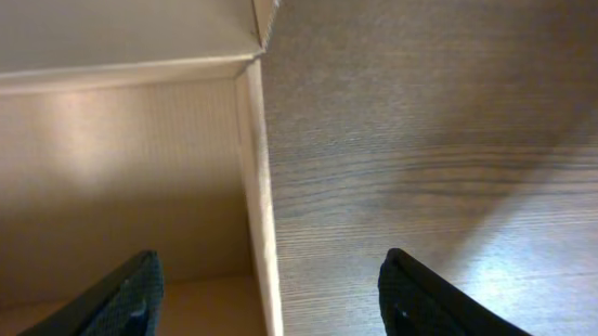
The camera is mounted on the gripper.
Test item: indicate whether the box at (99, 164) is located left or right of the gripper.
Left

Along the gripper's forward direction, how far do the fingertips have left to the box at (99, 164)?
11.7 cm

